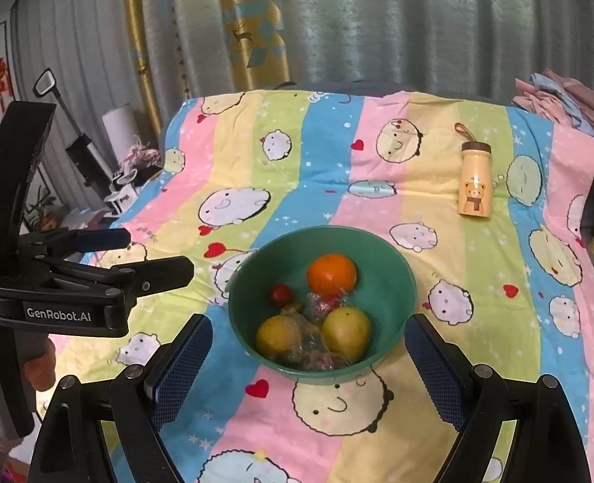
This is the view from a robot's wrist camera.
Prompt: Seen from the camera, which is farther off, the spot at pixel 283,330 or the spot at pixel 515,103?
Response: the spot at pixel 515,103

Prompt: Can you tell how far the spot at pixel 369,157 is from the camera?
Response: approximately 51.1 centimeters

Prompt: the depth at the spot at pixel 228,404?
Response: approximately 25.8 centimeters

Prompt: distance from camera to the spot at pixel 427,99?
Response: approximately 43.0 centimeters

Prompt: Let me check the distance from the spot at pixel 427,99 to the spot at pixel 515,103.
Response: approximately 30.1 centimeters

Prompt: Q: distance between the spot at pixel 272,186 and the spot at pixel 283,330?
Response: approximately 41.3 centimeters

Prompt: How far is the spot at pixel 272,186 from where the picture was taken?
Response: approximately 61.9 centimeters

